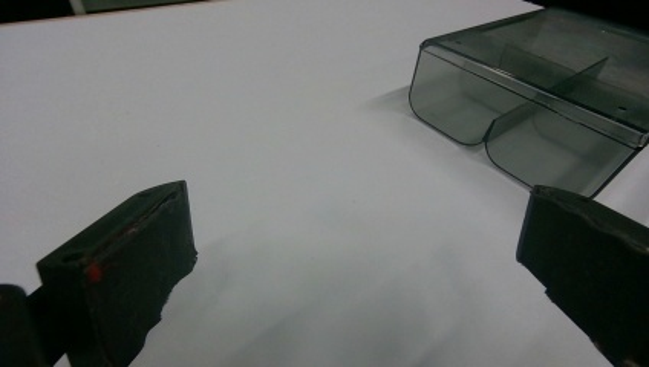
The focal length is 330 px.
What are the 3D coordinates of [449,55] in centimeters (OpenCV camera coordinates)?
(7.4, -7.4, 19.3)

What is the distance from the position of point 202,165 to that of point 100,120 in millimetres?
82

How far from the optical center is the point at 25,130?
7.54 inches

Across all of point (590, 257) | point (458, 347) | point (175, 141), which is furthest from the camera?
point (175, 141)

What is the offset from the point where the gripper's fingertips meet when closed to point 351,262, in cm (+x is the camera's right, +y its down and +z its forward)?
(0.2, 2.8, 3.2)

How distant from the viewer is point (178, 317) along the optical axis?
0.122 metres

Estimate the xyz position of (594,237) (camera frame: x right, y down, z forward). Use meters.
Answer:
(0.057, 0.012, 0.069)

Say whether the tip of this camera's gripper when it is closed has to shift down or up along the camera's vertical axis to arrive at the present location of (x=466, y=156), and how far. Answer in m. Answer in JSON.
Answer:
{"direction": "up", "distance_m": 0.023}

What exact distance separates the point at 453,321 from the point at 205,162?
0.473 ft

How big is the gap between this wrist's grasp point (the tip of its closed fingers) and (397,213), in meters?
0.061

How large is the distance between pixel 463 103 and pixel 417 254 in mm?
101

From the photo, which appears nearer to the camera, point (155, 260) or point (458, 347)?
point (155, 260)

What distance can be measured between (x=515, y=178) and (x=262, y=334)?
162mm

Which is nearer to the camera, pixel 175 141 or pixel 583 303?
pixel 583 303

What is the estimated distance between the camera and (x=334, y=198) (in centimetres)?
17.1

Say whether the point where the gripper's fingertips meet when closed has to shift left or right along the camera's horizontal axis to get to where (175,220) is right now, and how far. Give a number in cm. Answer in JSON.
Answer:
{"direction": "left", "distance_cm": 4.7}

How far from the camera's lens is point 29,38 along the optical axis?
0.276 metres

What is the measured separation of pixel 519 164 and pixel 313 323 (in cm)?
14.5

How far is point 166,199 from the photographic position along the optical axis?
0.078 m

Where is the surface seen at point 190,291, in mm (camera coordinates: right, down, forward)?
(-52, 43, 129)

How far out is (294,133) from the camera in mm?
208

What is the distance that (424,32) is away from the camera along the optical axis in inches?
14.05

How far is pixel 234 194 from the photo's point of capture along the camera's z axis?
16.8cm

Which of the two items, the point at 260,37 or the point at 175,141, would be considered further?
the point at 260,37

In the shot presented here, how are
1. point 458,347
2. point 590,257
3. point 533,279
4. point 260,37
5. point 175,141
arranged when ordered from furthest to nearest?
1. point 260,37
2. point 175,141
3. point 533,279
4. point 458,347
5. point 590,257

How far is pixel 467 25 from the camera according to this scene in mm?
388
